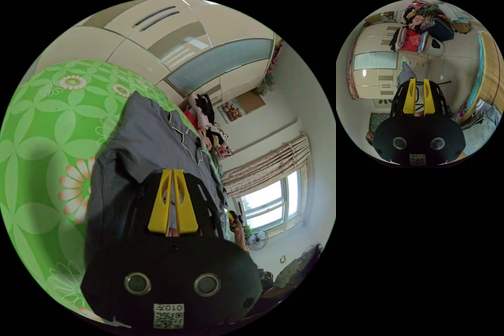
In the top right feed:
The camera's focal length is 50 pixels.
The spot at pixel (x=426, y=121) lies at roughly 0.04 meters from the camera.
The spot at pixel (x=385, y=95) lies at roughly 1.43 meters from the camera.
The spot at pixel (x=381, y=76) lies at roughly 1.15 meters from the camera.
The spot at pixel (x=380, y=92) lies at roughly 1.32 meters from the camera.
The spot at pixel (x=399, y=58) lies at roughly 1.15 meters from the camera.
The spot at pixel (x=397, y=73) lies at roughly 1.33 meters from the camera.
